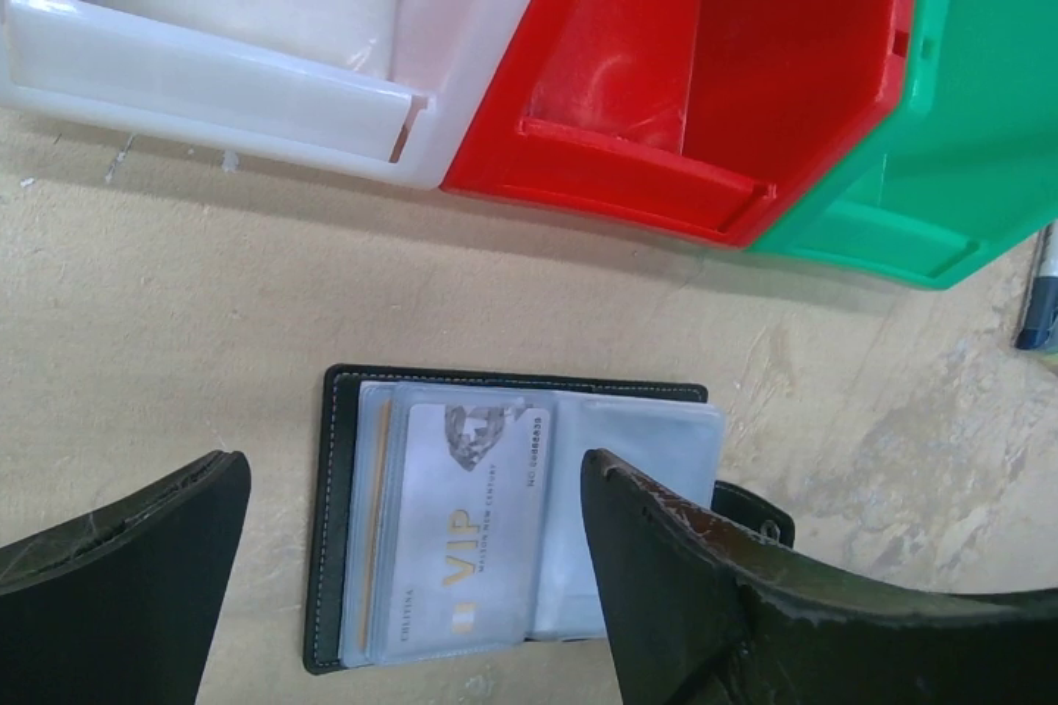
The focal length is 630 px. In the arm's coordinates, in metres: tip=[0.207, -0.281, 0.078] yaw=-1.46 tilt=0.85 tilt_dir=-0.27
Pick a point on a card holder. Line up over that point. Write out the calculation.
Card holder: at (537, 602)
Going straight down, the gripper lands at: (346, 426)
Error right in the picture ~ 0.072 m
Error up in the picture ~ -0.070 m
Picture right, in the arm's axes = (cos(yaw), sin(yaw)) = (cos(-1.46), sin(-1.46)) = (0.111, -0.994)
Picture up, in the arm's axes = (-sin(yaw), cos(yaw)) = (0.994, 0.111)
Move = error right * picture right + error up * picture up = 0.072 * (0.111, -0.994) + (-0.070) * (0.994, 0.111) = (-0.062, -0.079) m
New position = tip + move = (0.207, -0.281) + (-0.062, -0.079) = (0.145, -0.360) m
Length of the move = sqrt((-0.062)**2 + (-0.079)**2) = 0.100 m
Already lined up (within 0.02 m)? 0.100 >= 0.02, so no
